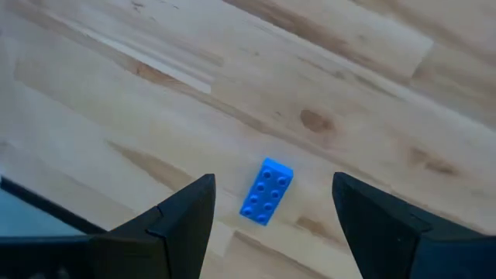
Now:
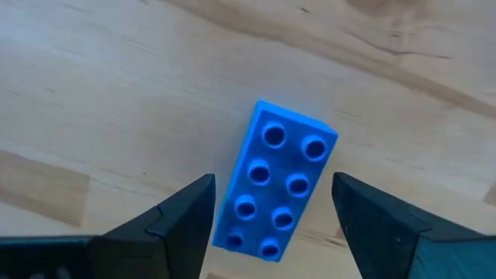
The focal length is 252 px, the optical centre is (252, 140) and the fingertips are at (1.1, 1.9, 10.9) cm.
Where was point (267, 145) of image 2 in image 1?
[264, 177]
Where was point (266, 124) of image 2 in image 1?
[264, 170]
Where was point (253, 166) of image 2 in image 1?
[258, 184]
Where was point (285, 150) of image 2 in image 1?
[271, 180]
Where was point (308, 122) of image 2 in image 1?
[282, 170]
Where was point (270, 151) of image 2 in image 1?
[265, 180]
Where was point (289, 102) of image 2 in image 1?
[278, 160]
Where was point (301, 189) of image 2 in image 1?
[276, 196]
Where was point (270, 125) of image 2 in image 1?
[266, 170]
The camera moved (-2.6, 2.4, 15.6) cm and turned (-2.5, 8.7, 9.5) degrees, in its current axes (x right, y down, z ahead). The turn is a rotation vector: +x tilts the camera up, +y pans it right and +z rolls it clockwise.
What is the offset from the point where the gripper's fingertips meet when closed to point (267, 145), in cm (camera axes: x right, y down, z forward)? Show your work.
Match in image 1: (264, 177)
Lens distortion: small
With the camera's turn undone = (264, 177) rotated by (2.5, -8.7, -9.5) degrees = (231, 167)
Shift in x = 231 - 267 = -36 px
Pixels from centre = 231 - 252 = -21 px
Depth = (focal length * move right - pixels from centre * move ahead) / shift = (252 * (-2.6) - (-21) * 15.6) / (-36) = (-655.2 - (-327.6)) / (-36) = -327.6 / (-36) = 9.1 cm
Right of the camera = (x - centre x) * depth / focal length = (267 - 252) * 9.1 / 252 = 0.5 cm
Down from the camera = (y - centre y) * depth / focal length = (145 - 140) * 9.1 / 252 = 0.2 cm
Offset = (right, down, depth) - fingertips = (0.5, 0.2, 9.1) - (1.1, 1.9, 10.9) = (-0.6, -1.7, -1.8) cm
Between the fingers? no
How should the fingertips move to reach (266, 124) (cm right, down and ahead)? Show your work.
Match in image 1: (264, 170)
Lens distortion: small
With the camera's turn undone = (264, 170) rotated by (2.5, -8.7, -9.5) degrees = (230, 160)
Shift in x = 230 - 266 = -36 px
Pixels from centre = 230 - 252 = -22 px
Depth = (focal length * move right - pixels from centre * move ahead) / shift = (252 * (-2.6) - (-22) * 15.6) / (-36) = (-655.2 - (-343.2)) / (-36) = -312 / (-36) = 8.7 cm
Right of the camera = (x - centre x) * depth / focal length = (266 - 252) * 8.7 / 252 = 0.5 cm
Down from the camera = (y - centre y) * depth / focal length = (124 - 140) * 8.7 / 252 = -0.6 cm
Offset = (right, down, depth) - fingertips = (0.5, -0.6, 8.7) - (1.1, 1.9, 10.9) = (-0.6, -2.5, -2.2) cm
Between the fingers? no
